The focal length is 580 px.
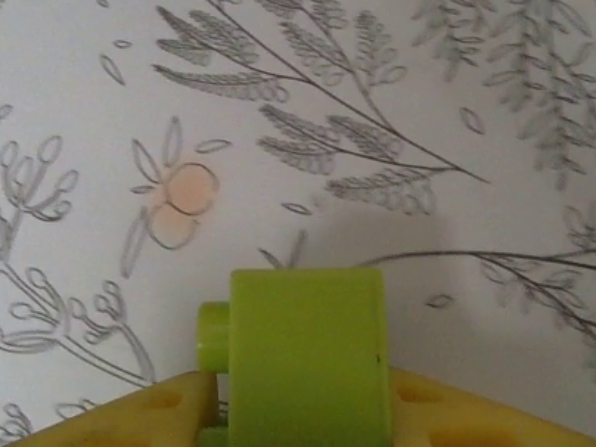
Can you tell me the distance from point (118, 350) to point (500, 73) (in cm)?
8.8

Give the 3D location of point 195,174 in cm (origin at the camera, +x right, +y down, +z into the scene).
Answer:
(-2.0, -1.0, 11.2)

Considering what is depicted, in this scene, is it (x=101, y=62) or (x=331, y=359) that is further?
(x=101, y=62)

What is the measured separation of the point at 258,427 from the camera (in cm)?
7.2

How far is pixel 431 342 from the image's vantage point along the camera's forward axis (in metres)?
0.10

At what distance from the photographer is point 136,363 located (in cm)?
10.6

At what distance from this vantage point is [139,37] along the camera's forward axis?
0.396 ft

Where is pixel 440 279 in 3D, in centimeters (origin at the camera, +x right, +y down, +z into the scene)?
(2.5, 1.0, 10.1)

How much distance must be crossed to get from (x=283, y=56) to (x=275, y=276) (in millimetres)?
56

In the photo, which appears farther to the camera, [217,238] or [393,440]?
[217,238]

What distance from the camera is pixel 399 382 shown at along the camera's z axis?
87mm

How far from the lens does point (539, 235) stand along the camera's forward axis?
0.10 meters

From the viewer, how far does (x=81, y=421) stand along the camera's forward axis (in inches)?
2.95

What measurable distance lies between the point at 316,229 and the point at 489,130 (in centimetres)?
3.7

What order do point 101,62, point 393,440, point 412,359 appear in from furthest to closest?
point 101,62 → point 412,359 → point 393,440

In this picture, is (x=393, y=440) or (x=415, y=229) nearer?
(x=393, y=440)

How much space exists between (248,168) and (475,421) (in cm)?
6.0

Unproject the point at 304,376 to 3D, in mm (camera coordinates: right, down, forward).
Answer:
(1, 19, 73)

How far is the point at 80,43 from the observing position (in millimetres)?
123

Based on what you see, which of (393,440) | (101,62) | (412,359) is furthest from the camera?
(101,62)

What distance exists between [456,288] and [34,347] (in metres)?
0.08

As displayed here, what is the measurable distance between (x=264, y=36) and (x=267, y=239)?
43mm

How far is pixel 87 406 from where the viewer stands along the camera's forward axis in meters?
0.10
